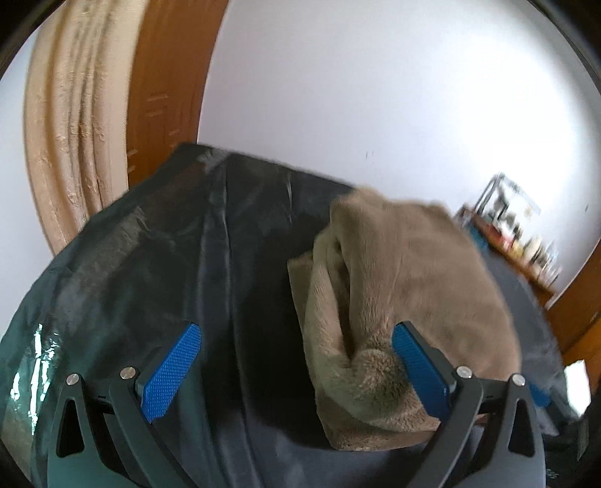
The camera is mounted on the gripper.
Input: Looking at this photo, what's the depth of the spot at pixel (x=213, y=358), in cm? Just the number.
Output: 17.2
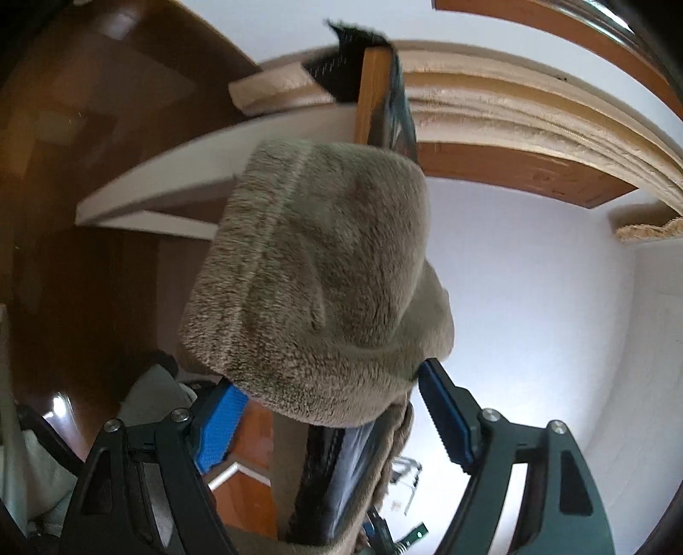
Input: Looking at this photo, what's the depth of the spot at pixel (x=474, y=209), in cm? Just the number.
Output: 153.9
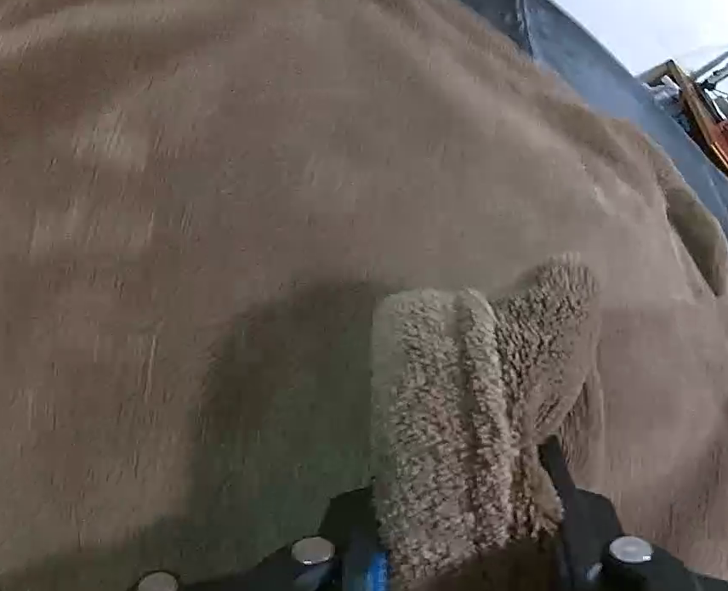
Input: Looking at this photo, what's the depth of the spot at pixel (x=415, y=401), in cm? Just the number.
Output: 10.0
